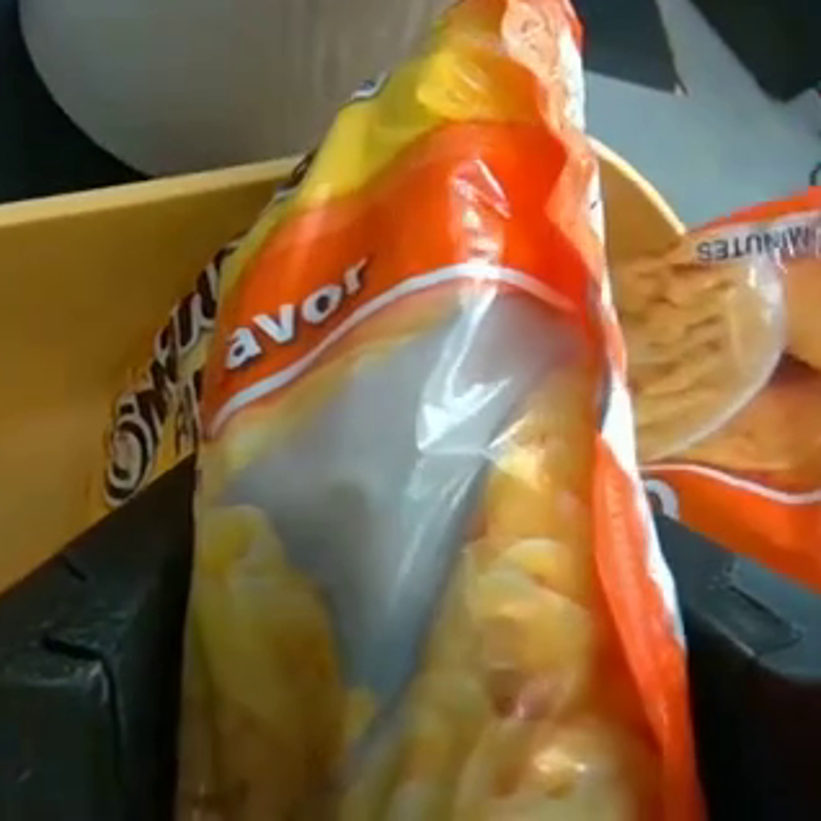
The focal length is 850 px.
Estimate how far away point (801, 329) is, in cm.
12.9
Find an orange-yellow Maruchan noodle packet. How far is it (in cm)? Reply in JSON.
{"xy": [435, 654], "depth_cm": 6.3}
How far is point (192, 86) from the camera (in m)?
0.172
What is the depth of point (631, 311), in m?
0.150
